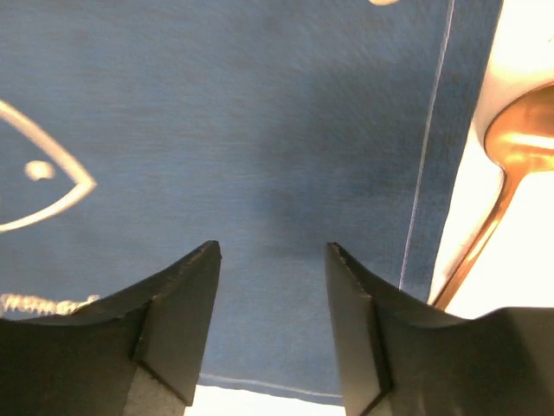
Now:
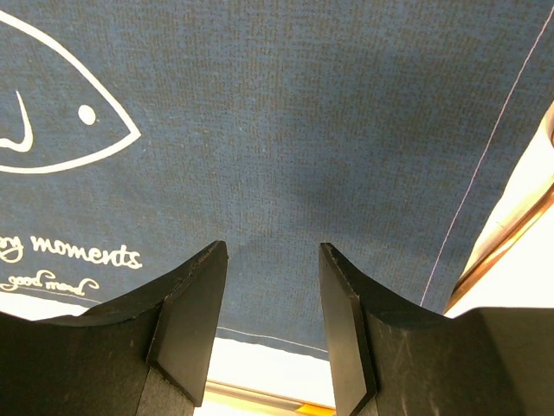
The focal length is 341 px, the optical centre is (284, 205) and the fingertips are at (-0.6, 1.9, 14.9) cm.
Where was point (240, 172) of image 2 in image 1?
[193, 211]
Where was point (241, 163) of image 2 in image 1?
[194, 203]
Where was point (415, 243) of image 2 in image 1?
[375, 268]
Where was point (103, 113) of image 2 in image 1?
[54, 167]
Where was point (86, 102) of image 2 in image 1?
[38, 158]
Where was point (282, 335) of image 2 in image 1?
[262, 379]
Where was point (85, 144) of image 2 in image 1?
[39, 198]
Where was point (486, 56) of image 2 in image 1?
[400, 76]
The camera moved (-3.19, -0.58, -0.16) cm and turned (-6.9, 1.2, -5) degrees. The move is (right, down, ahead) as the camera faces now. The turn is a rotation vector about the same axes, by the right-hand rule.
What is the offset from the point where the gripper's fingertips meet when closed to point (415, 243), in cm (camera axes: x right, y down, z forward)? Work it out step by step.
Same point in image 1: (375, 268)
Lens distortion: small
Without the rotation = (375, 268) rotated by (6.9, -1.2, 5) degrees = (362, 233)
Shift in x = 362 − 415 = -53 px
Pixels from centre = 362 − 284 = 78 px
Depth = (focal length × move right − pixels from centre × move ahead) / shift = (341 × (-3.19) − 78 × (-0.16)) / (-53) = (-1087.79 − (-12.48)) / (-53) = -1075.31 / (-53) = 20.3 cm
Right of the camera = (x − centre x) × depth / focal length = (415 − 284) × 20.3 / 341 = 7.8 cm
Down from the camera = (y − centre y) × depth / focal length = (243 − 205) × 20.3 / 341 = 2.3 cm
From the fingertips = (right, down, depth) − fingertips = (7.8, 2.3, 20.3) − (-0.6, 1.9, 14.9) = (8.4, 0.4, 5.4) cm
Between the fingers? no
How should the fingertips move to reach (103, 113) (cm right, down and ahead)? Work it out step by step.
Same point in image 1: (54, 167)
Lens distortion: small
Without the rotation = (54, 167) rotated by (6.9, -1.2, 5) degrees = (44, 103)
Shift in x = 44 − 103 = -59 px
Pixels from centre = 44 − 284 = -240 px
Depth = (focal length × move right − pixels from centre × move ahead) / shift = (341 × (-3.19) − (-240) × (-0.16)) / (-59) = (-1087.79 − 38.4) / (-59) = -1126.19 / (-59) = 19.1 cm
Right of the camera = (x − centre x) × depth / focal length = (103 − 284) × 19.1 / 341 = -10.1 cm
Down from the camera = (y − centre y) × depth / focal length = (113 − 205) × 19.1 / 341 = -5.2 cm
From the fingertips = (right, down, depth) − fingertips = (-10.1, -5.2, 19.1) − (-0.6, 1.9, 14.9) = (-9.5, -7.1, 4.2) cm
Between the fingers? no
